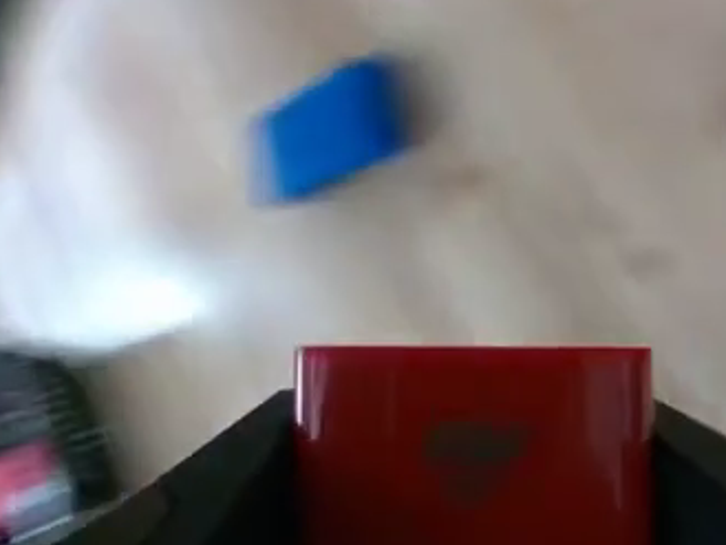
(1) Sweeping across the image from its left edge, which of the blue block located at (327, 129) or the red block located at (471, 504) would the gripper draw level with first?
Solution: the blue block
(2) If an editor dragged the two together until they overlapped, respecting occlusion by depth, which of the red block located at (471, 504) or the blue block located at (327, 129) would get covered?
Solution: the blue block
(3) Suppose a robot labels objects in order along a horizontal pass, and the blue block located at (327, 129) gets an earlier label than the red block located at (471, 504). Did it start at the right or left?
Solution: left
